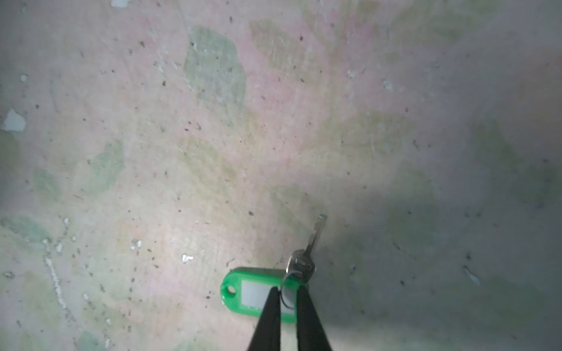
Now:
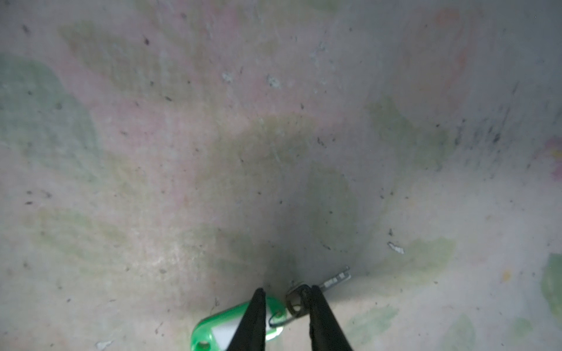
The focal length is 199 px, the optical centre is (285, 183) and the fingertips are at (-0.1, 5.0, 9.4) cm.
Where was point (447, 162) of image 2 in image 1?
[550, 201]
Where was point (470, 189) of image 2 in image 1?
out of view
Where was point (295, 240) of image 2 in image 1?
[368, 227]
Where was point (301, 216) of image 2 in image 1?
[379, 206]
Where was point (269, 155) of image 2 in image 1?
[366, 143]
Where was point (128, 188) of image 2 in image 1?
[251, 138]
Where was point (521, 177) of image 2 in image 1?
out of view
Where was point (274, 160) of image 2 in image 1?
[369, 148]
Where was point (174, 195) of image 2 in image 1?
[281, 154]
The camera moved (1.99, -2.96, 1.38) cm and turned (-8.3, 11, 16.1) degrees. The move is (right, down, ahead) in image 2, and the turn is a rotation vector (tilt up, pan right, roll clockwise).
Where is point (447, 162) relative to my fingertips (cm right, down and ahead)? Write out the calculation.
In image 1: (550, 201)
Lens distortion: small
Corrected for the turn = (550, 201) rotated by (8.3, -11, -16.1) degrees = (461, 115)
Disparity in y = 115 − 162 = -47 px
Pixels from centre = 115 − 183 = -68 px
Depth = (focal length × move down − pixels from centre × move ahead) ÷ disparity = (199 × (-2.96) − (-68) × 1.38) ÷ (-47) = (-589.04 − (-93.84)) ÷ (-47) = -495.2 ÷ (-47) = 10.5 cm
Right of the camera = (x − centre x) × depth ÷ focal length = (447 − 285) × 10.5 ÷ 199 = 8.5 cm
Down from the camera = (y − centre y) × depth ÷ focal length = (162 − 183) × 10.5 ÷ 199 = -1.1 cm
From the fingertips = (right, down, depth) − fingertips = (8.5, -1.1, 10.5) − (-0.1, 5.0, 9.4) = (8.6, -6.1, 1.1) cm
Between the fingers? no
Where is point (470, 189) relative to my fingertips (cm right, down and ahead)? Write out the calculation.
In image 1: out of view, so can't triangulate
Estimated depth ≈ 10.6 cm
Right of the camera = (x − centre x) × depth ÷ focal length = (470 − 285) × 10.6 ÷ 199 = 9.9 cm
Down from the camera = (y − centre y) × depth ÷ focal length = (189 − 183) × 10.6 ÷ 199 = 0.3 cm
From the fingertips = (right, down, depth) − fingertips = (9.9, 0.3, 10.6) − (-0.1, 5.0, 9.4) = (10.0, -4.7, 1.2) cm
Between the fingers? no
